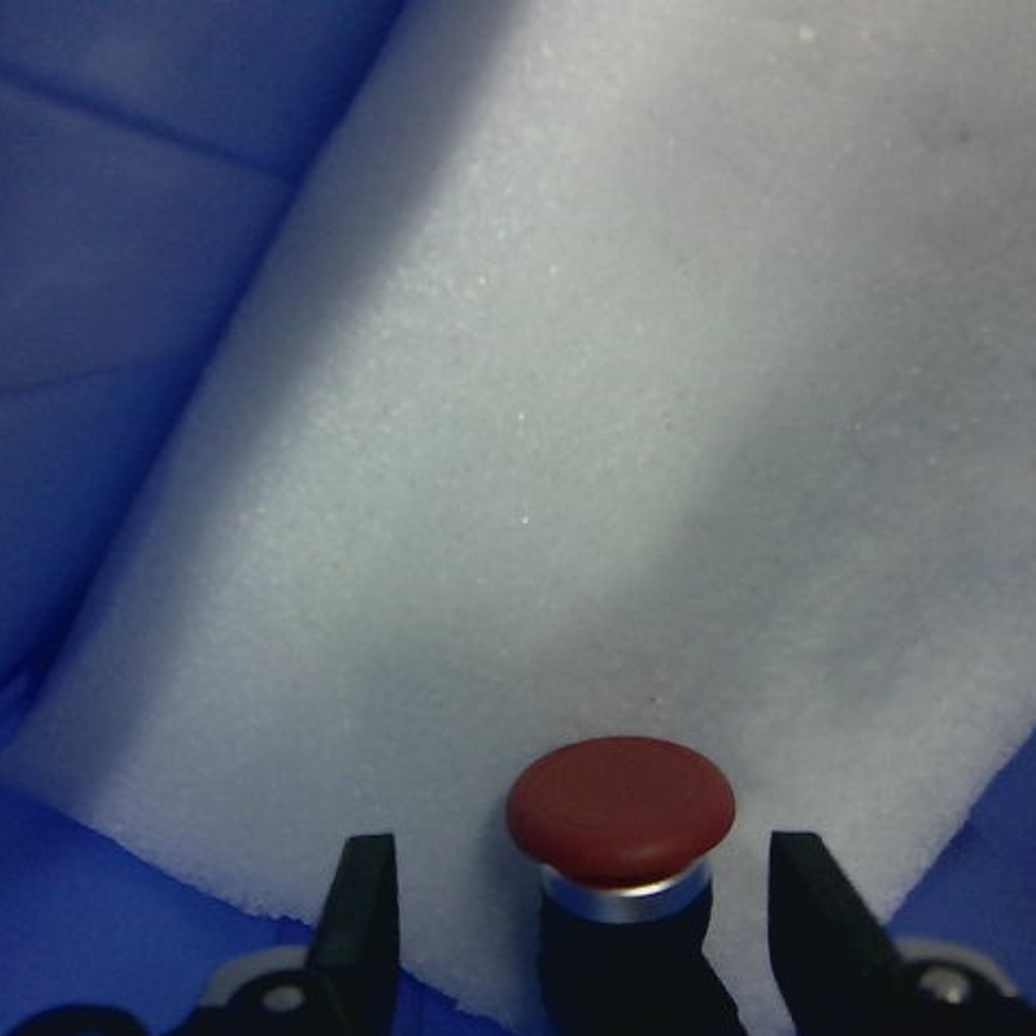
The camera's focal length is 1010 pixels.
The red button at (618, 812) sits 0.168 m from the camera.
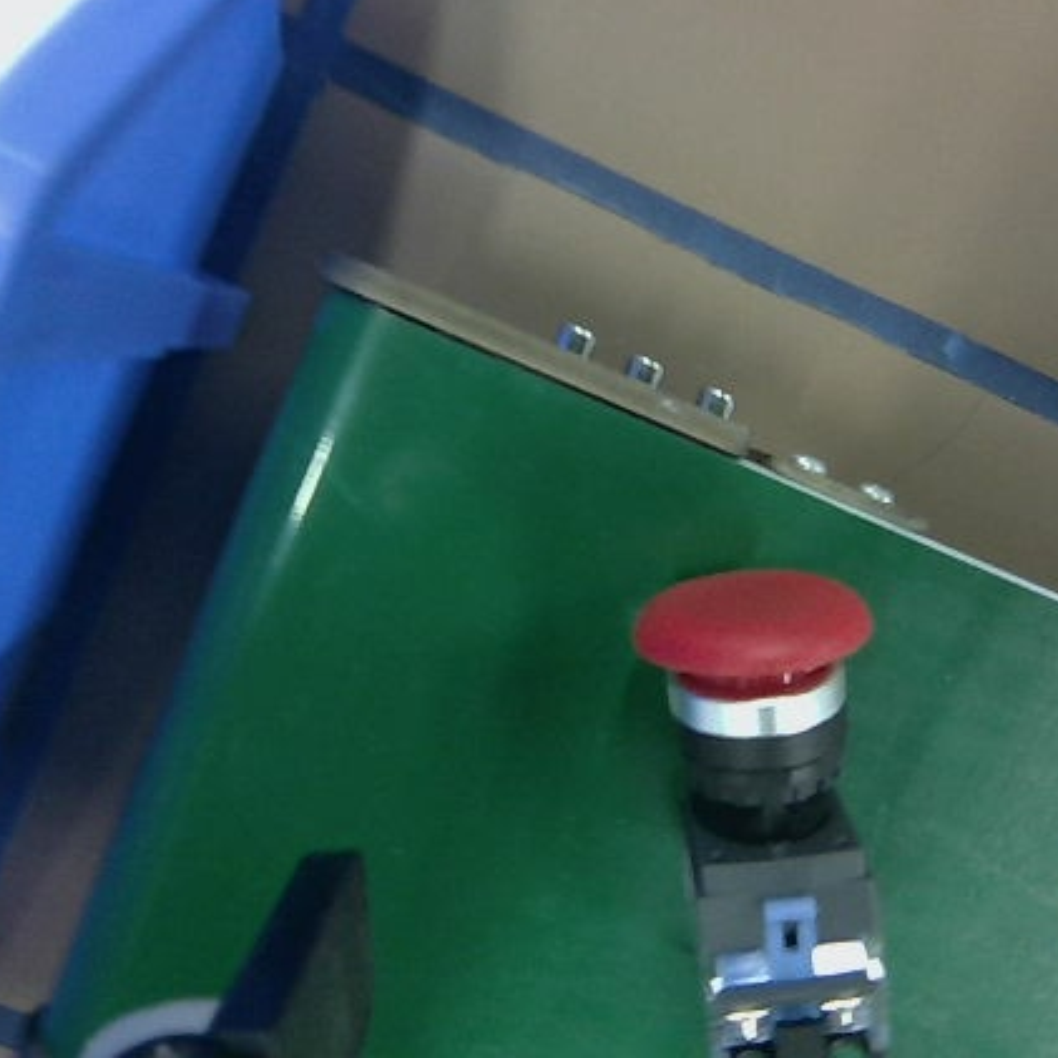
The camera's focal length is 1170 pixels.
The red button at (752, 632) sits 0.206 m from the camera.
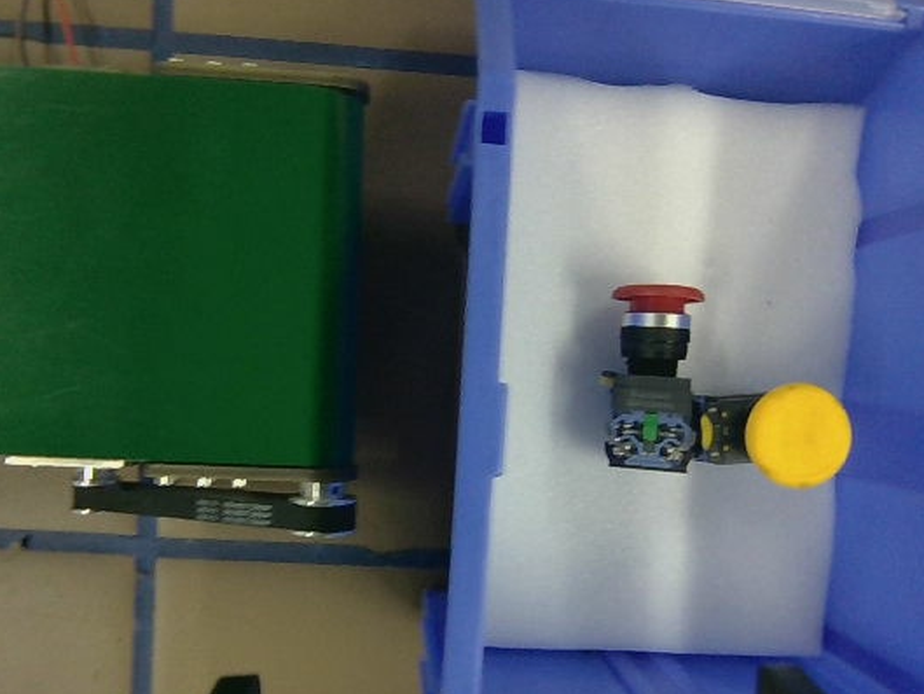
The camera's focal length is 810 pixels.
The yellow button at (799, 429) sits 0.293 m from the camera.
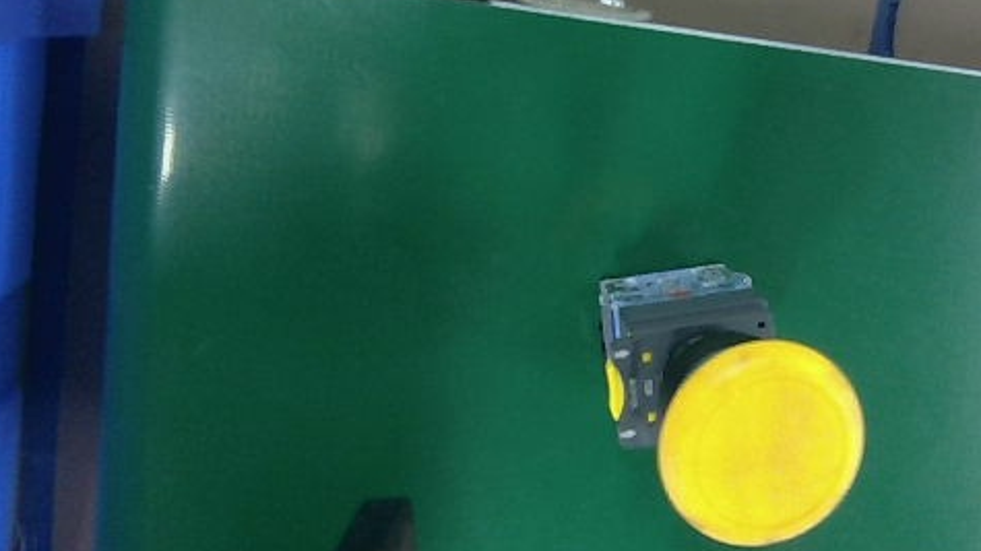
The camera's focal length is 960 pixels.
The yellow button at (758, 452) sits 0.196 m from the camera.
